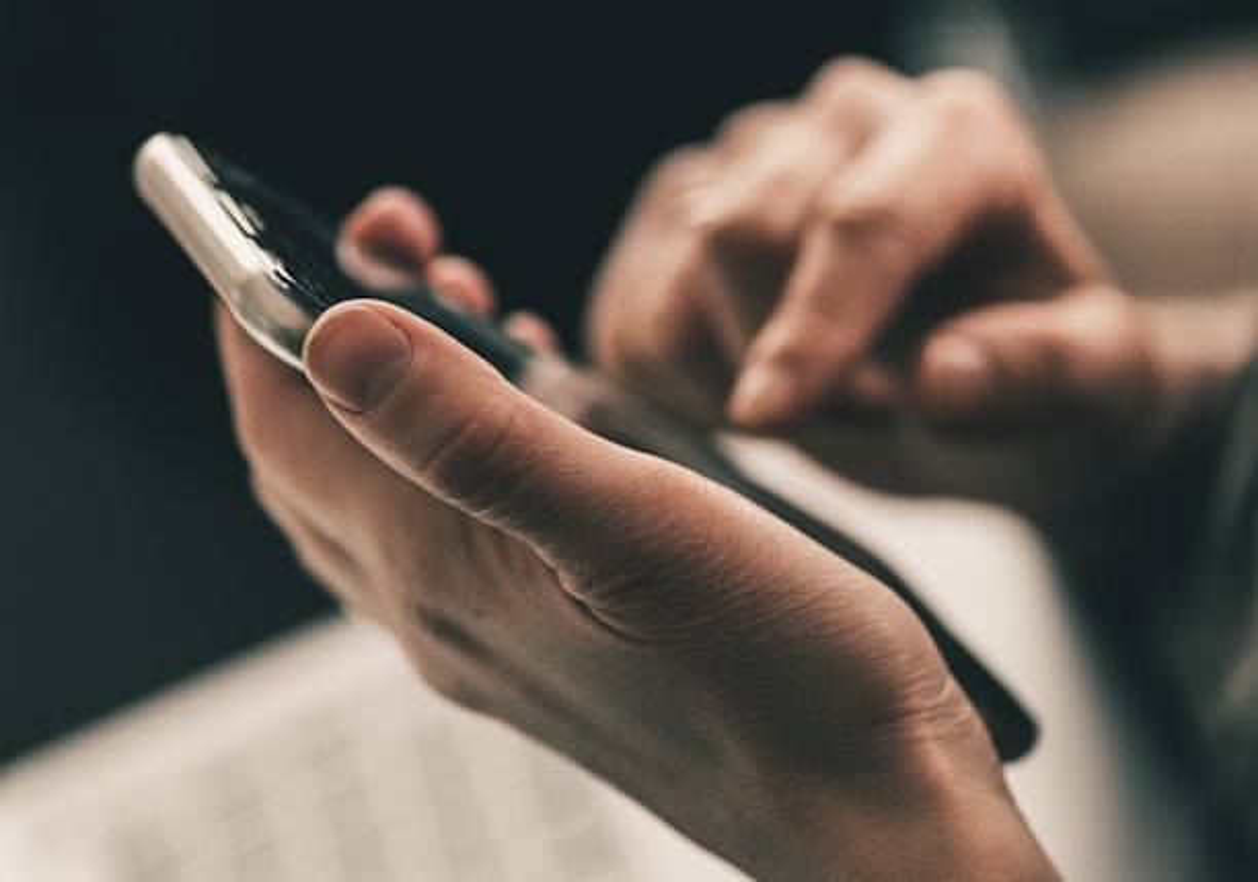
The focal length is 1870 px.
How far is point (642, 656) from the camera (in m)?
0.211
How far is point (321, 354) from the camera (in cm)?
19.5
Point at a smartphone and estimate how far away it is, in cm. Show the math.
Position in the image: (313, 280)
Edge pixels: (134, 163), (1034, 724)
Size in pixels = sqrt((1034 - 134)^2 + (724 - 163)^2) = 1061 px
Physical size ≈ 13.0 cm
Distance from the camera = focal length * physical size / size in pixels = 1870 * 13.0 / 1061 = 22.9 cm
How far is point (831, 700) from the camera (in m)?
0.215
